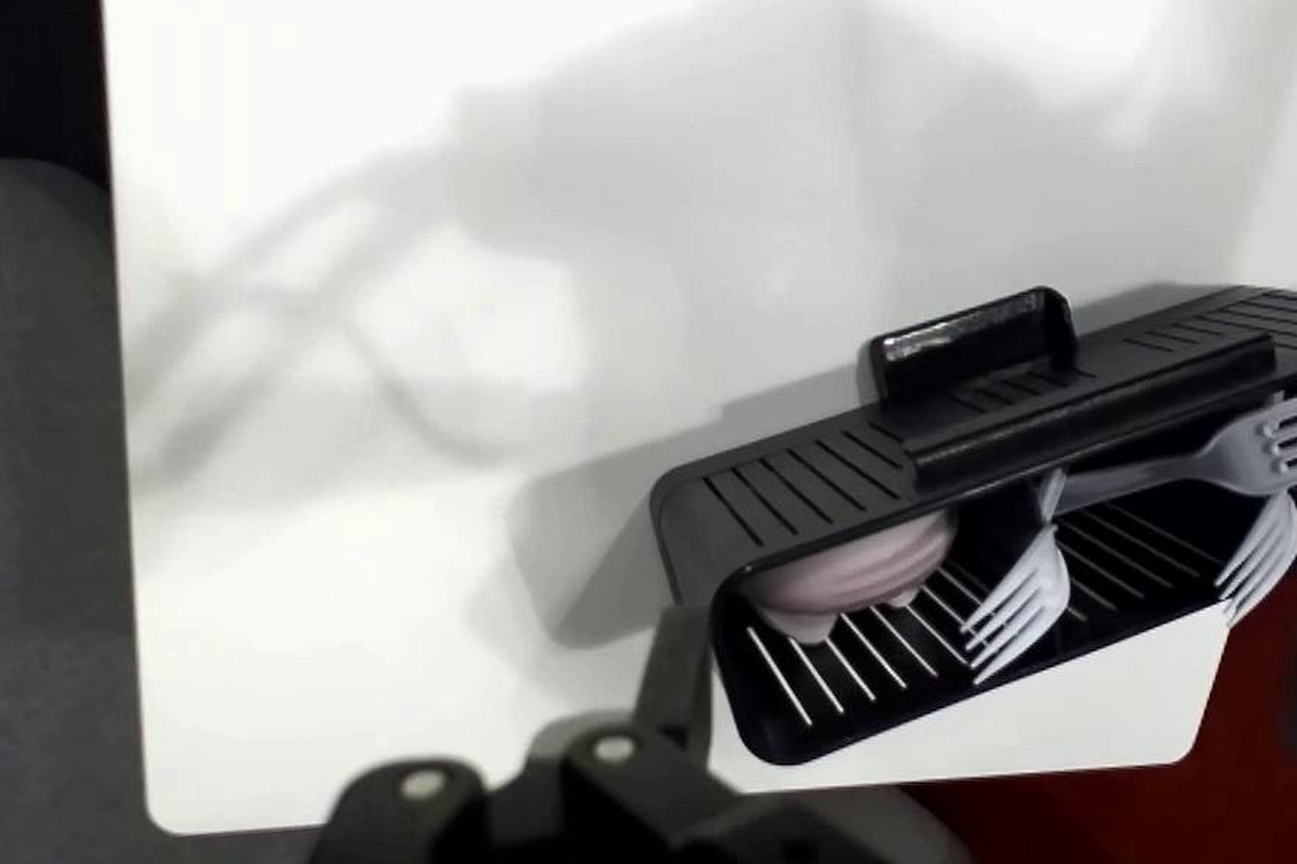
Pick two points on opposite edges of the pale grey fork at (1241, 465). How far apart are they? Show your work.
Real size ≈ 2.3 cm
Edges: (1227, 423), (1252, 494)
Size in the image = √((1252 - 1227)² + (494 - 423)²) = 75 px
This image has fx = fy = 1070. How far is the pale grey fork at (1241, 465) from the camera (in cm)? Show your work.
Depth = focal length × real size / size in the image = 1070 × 2.3 / 75 = 32.8 cm
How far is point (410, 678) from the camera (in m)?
0.376
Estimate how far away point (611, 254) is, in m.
0.355
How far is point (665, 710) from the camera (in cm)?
12.7
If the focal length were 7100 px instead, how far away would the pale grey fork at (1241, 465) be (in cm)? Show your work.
Depth = focal length × real size / size in the image = 7100 × 2.3 / 75 = 217.7 cm
